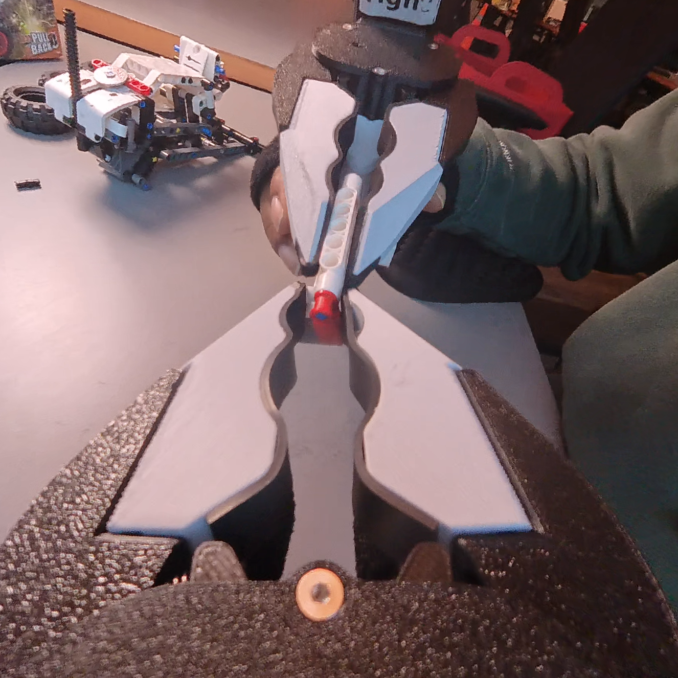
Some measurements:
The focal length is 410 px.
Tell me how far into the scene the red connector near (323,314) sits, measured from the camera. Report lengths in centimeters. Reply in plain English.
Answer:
The red connector near (323,314) is at a depth of 12.6 centimeters.
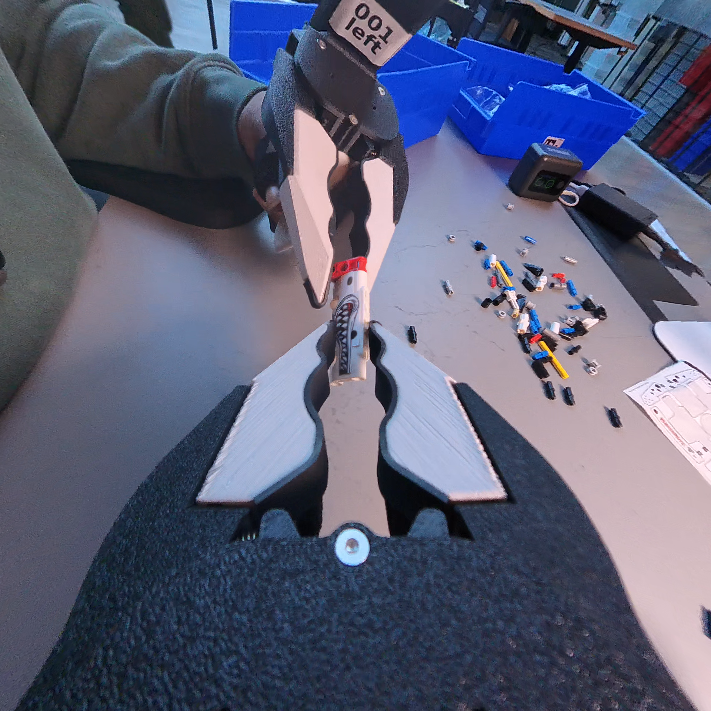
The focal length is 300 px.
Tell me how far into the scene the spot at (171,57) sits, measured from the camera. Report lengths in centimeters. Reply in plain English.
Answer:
The spot at (171,57) is at a depth of 23.5 centimeters.
